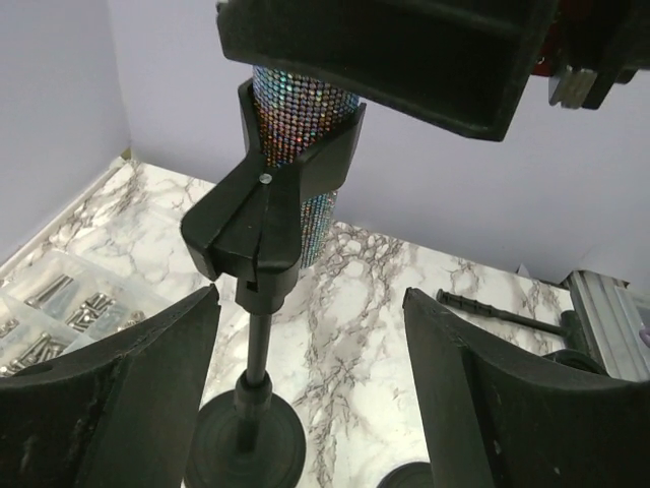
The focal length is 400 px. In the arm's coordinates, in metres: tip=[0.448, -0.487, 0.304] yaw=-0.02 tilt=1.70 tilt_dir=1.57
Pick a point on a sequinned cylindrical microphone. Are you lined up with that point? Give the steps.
Sequinned cylindrical microphone: pixel (299, 107)
Where the gripper would land if lowered vertically: below the picture
Offset right in the picture ≈ -0.014 m
Offset up in the picture ≈ 0.033 m
Picture right, in the arm's axes = (cos(yaw), sin(yaw)) = (cos(-0.02), sin(-0.02)) = (1.000, -0.020)
Picture up, in the arm's axes = (-sin(yaw), cos(yaw)) = (0.020, 1.000)
Move = offset right × picture right + offset up × picture up = -0.014 × (1.000, -0.020) + 0.033 × (0.020, 1.000) = (-0.013, 0.033) m
Target = tip + move = (0.448, -0.487) + (-0.013, 0.033) = (0.435, -0.454) m
Length of the move = √((-0.013)² + 0.033²) = 0.035 m
Lined up (within 0.02 m)? 0.035 ≥ 0.02, so no
